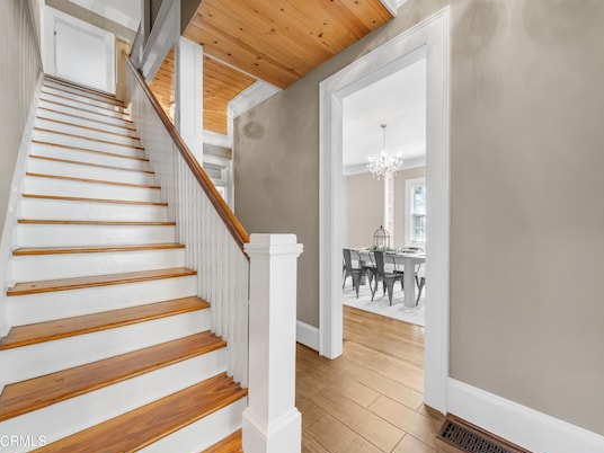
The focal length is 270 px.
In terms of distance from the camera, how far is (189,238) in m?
2.14

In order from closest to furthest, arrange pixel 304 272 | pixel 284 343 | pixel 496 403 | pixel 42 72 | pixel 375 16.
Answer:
1. pixel 284 343
2. pixel 496 403
3. pixel 375 16
4. pixel 304 272
5. pixel 42 72

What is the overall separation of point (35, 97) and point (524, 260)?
192 inches

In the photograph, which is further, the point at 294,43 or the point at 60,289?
the point at 294,43

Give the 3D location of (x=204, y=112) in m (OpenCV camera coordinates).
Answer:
(-1.48, -1.75, 4.11)

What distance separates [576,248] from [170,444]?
84.4 inches

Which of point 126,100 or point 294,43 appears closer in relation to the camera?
point 294,43

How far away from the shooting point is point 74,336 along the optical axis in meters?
1.38

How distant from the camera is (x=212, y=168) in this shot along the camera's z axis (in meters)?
4.40

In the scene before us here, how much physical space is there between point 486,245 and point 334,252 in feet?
4.15

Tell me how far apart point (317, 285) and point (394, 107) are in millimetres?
2903

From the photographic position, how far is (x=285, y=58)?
8.19 ft

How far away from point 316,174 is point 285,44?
1152 millimetres

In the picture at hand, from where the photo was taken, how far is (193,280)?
2.00 metres

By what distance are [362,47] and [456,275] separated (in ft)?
6.47

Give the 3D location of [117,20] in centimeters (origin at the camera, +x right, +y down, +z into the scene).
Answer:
(-343, -383, 502)

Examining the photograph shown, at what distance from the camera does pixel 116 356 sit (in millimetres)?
1488

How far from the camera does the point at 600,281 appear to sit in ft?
4.14

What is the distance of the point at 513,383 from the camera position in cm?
153

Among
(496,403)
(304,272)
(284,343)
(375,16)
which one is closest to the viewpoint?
(284,343)

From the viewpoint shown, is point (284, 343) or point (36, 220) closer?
point (284, 343)

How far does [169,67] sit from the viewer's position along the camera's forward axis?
3000 mm

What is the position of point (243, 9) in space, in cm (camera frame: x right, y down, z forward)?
(-42, -157, 193)
